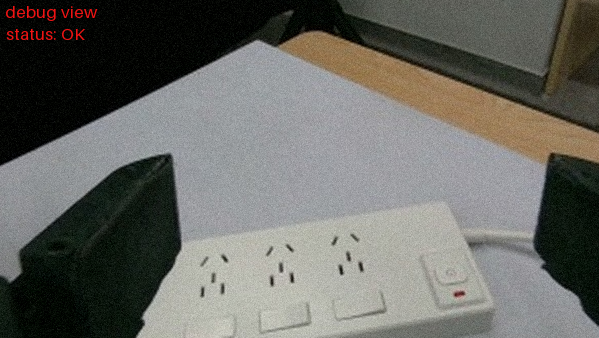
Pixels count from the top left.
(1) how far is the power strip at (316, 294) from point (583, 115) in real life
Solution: around 136.8 cm
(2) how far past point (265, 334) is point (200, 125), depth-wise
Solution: around 20.5 cm
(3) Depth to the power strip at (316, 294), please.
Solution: around 27.2 cm
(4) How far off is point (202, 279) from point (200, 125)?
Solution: around 21.1 cm
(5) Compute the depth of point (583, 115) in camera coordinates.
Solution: around 130.7 cm
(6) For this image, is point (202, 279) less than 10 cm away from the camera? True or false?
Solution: false
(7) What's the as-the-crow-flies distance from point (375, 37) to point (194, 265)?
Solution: around 159.2 cm
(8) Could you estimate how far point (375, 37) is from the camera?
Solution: around 173.2 cm
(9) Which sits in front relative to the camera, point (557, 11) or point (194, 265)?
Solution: point (194, 265)
